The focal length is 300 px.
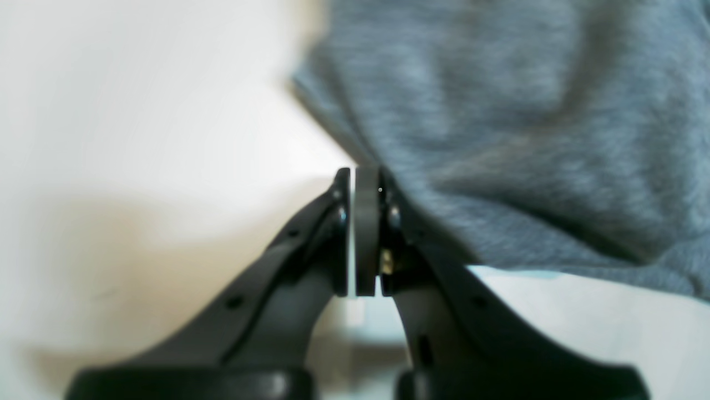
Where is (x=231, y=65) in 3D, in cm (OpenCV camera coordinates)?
(-6.6, -6.9, 15.2)

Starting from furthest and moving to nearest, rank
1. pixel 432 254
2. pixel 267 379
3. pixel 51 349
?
1. pixel 51 349
2. pixel 432 254
3. pixel 267 379

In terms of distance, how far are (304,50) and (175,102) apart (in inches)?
2.72

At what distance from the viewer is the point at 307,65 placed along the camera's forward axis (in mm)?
153

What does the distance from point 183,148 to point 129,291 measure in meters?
0.072

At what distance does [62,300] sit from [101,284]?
0.73 inches

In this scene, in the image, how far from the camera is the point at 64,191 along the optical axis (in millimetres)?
139

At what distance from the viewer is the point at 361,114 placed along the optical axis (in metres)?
0.147

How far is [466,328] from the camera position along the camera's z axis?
0.056 metres

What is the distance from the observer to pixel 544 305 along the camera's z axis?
0.525ft

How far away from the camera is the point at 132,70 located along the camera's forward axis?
14.6 centimetres

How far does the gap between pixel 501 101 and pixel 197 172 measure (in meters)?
0.153

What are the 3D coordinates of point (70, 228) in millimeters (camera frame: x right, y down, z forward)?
(-136, 12, 139)

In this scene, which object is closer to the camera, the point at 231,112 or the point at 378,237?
the point at 378,237

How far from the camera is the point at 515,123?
15.0cm

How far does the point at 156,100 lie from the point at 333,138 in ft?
0.287

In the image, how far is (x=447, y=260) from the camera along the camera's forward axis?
0.244ft

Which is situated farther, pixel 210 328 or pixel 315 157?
pixel 315 157

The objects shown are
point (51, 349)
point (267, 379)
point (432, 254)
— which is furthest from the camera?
point (51, 349)

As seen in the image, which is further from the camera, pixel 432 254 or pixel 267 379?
pixel 432 254

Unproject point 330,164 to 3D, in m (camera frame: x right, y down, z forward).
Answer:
(-0.015, -0.020, 0.151)

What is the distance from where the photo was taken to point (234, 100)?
150mm
